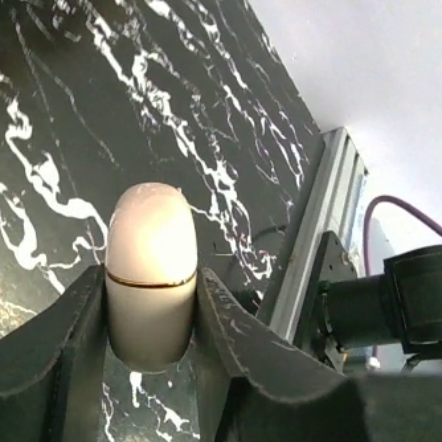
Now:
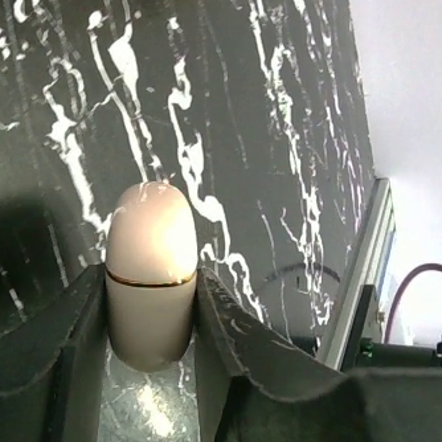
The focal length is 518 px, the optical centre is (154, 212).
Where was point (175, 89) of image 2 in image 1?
[11, 126]
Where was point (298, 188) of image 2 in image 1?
[196, 167]
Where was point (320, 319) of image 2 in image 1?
[258, 274]
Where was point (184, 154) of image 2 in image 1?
[33, 173]
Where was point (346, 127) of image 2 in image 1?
[259, 97]
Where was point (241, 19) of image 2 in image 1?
[83, 46]
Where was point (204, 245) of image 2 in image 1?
[75, 239]
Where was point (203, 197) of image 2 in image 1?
[65, 202]
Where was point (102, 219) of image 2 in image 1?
out of view
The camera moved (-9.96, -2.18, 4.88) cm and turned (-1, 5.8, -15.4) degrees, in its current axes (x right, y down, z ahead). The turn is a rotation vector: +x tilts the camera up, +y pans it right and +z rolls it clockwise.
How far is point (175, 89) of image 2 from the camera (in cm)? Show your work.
In image 1: (11, 126)
Lens distortion: small
With the camera's turn undone = (11, 126) rotated by (1, -5.8, 15.4) degrees = (-17, 71)
Parallax in x = -17 - 175 = -192 px
Pixels from centre = -17 - 154 = -171 px
Depth = (focal length * move right - pixels from centre * move ahead) / parallax = (518 * (-9.96) - (-171) * 4.88) / (-192) = (-5159.28 - (-834.48)) / (-192) = -4324.8 / (-192) = 22.5 cm
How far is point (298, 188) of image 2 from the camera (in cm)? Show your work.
In image 1: (196, 167)
Lens distortion: small
With the camera's turn undone = (196, 167) rotated by (1, -5.8, 15.4) degrees = (156, 164)
Parallax in x = 156 - 298 = -142 px
Pixels from centre = 156 - 154 = 2 px
Depth = (focal length * move right - pixels from centre * move ahead) / parallax = (518 * (-9.96) - 2 * 4.88) / (-142) = (-5159.28 - 9.76) / (-142) = -5169.04 / (-142) = 36.4 cm
